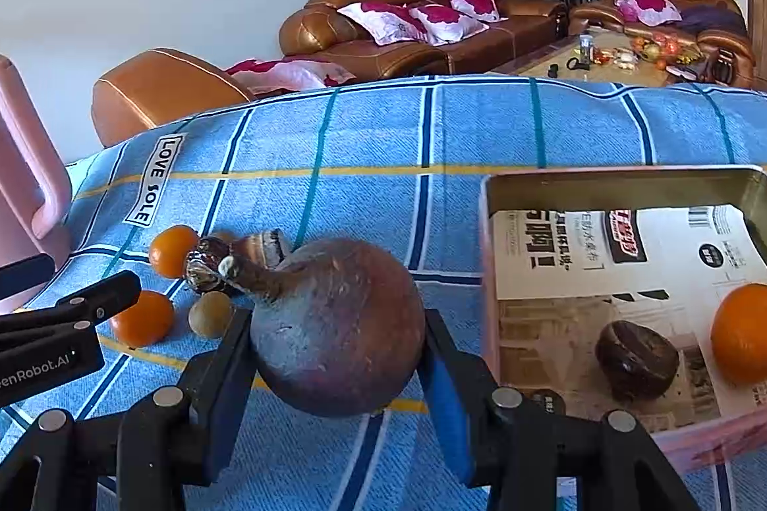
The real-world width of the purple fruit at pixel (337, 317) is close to 1.7 inches.
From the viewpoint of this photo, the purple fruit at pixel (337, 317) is 3.5 inches away.
